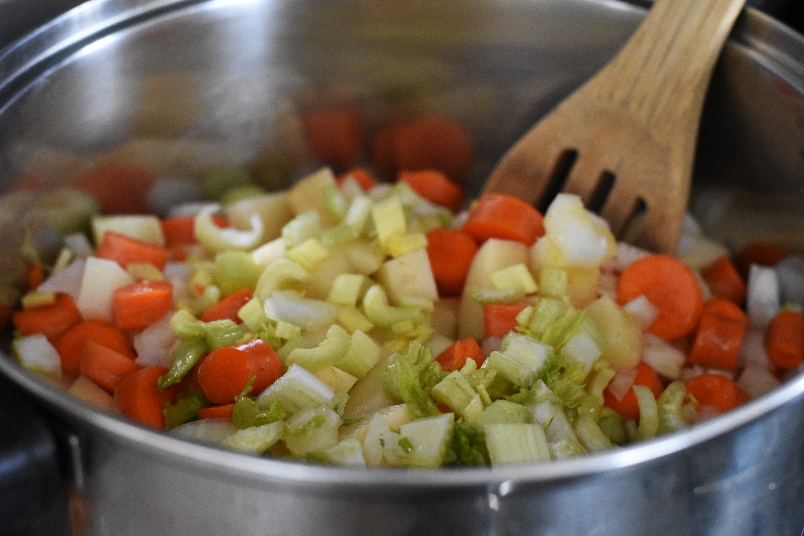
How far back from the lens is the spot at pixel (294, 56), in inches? 14.3 inches
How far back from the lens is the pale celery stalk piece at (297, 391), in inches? 11.0 inches
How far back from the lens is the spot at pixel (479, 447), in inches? 10.5 inches
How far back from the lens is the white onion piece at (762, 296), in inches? 13.3 inches
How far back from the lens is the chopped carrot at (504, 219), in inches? 13.3 inches
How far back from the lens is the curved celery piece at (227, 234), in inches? 13.9 inches
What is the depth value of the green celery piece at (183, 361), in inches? 11.7 inches
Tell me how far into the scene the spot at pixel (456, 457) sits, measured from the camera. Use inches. 10.5 inches
